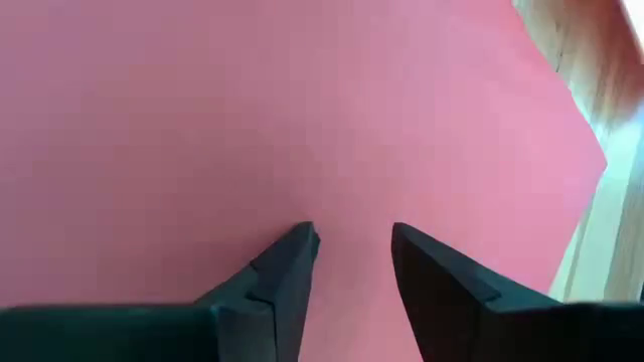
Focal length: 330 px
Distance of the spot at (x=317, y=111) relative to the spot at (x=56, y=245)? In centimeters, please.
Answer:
7.8 centimeters
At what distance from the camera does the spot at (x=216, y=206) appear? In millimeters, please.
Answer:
96 millimeters
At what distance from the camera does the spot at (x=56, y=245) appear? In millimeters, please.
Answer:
79 millimeters
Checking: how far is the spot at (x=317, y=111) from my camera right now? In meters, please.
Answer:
0.103 meters
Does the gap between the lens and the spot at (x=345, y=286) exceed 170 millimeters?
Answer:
no
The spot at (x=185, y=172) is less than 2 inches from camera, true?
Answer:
no
